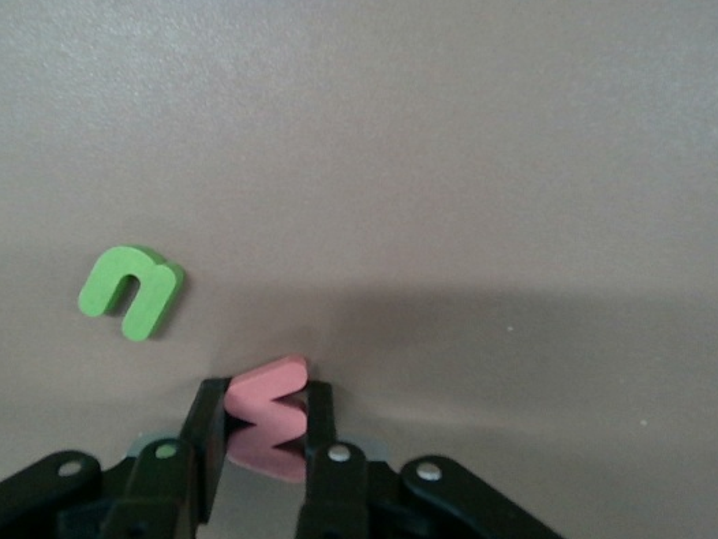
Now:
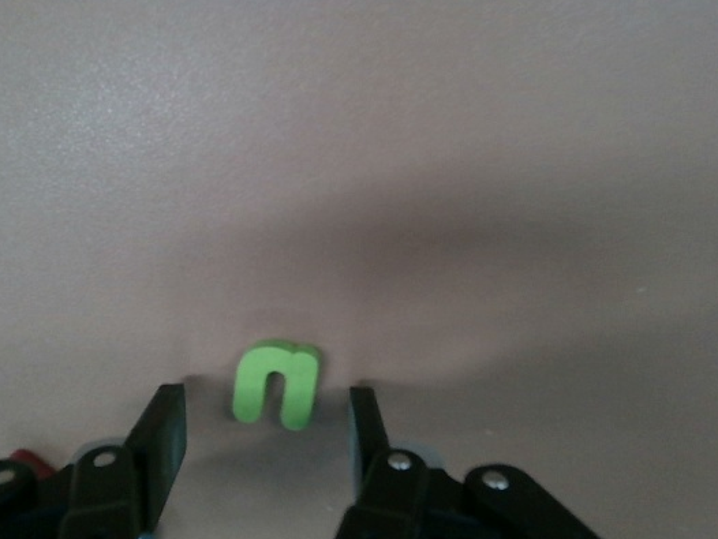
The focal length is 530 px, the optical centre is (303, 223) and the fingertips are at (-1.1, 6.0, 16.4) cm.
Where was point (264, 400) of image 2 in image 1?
[111, 299]
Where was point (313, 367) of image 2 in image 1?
[170, 284]
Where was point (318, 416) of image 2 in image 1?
[161, 337]
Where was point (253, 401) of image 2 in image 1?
[100, 297]
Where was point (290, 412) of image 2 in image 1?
[132, 319]
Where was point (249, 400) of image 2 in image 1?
[97, 294]
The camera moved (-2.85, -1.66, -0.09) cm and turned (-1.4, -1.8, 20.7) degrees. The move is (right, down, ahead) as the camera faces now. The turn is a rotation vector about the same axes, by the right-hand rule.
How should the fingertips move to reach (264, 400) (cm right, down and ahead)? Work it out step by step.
Match in image 1: (111, 299)
Lens distortion: small
With the camera's turn undone = (111, 299) rotated by (1.4, 1.8, -20.7) degrees = (166, 344)
Disparity in x = 166 - 264 = -98 px
Pixels from centre = 166 - 303 = -137 px
Depth = (focal length * move right - pixels from centre * move ahead) / disparity = (530 * (-2.85) - (-137) * (-0.09)) / (-98) = (-1510.5 - 12.33) / (-98) = -1522.83 / (-98) = 15.5 cm
Right of the camera = (x - centre x) * depth / focal length = (264 - 303) * 15.5 / 530 = -1.1 cm
Down from the camera = (y - centre y) * depth / focal length = (400 - 223) * 15.5 / 530 = 5.2 cm
From the fingertips = (right, down, depth) - fingertips = (-1.1, 5.2, 15.5) - (-1.1, 6.0, 16.4) = (0.0, -0.8, -0.9) cm
Between the fingers? yes
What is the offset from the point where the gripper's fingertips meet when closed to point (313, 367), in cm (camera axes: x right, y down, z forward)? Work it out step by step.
Match in image 1: (170, 284)
Lens distortion: small
With the camera's turn undone = (170, 284) rotated by (1.4, 1.8, -20.7) degrees = (215, 310)
Disparity in x = 215 - 313 = -98 px
Pixels from centre = 215 - 303 = -88 px
Depth = (focal length * move right - pixels from centre * move ahead) / disparity = (530 * (-2.85) - (-88) * (-0.09)) / (-98) = (-1510.5 - 7.92) / (-98) = -1518.42 / (-98) = 15.5 cm
Right of the camera = (x - centre x) * depth / focal length = (313 - 303) * 15.5 / 530 = 0.3 cm
Down from the camera = (y - centre y) * depth / focal length = (367 - 223) * 15.5 / 530 = 4.2 cm
From the fingertips = (right, down, depth) - fingertips = (0.3, 4.2, 15.5) - (-1.1, 6.0, 16.4) = (1.4, -1.8, -0.9) cm
Between the fingers? no
